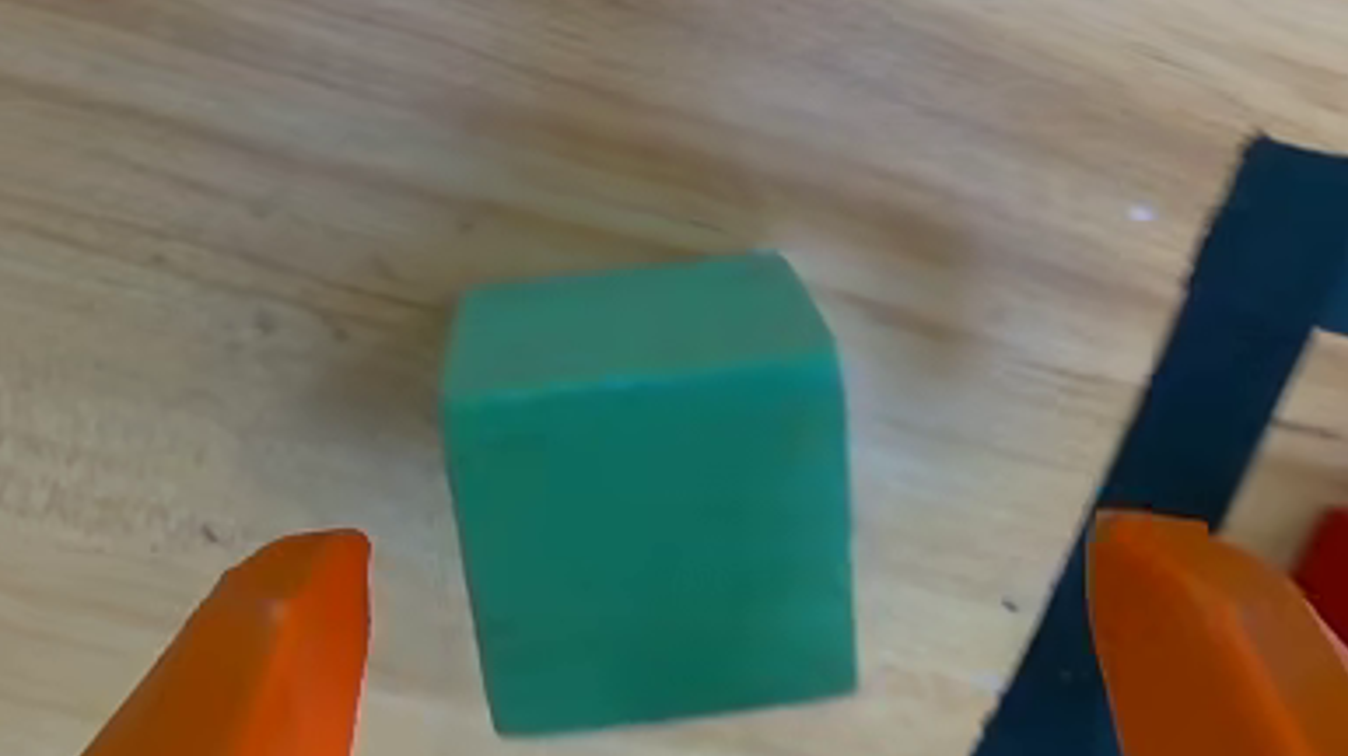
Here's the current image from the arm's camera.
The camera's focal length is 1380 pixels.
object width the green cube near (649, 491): 4 centimetres
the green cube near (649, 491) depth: 14 centimetres
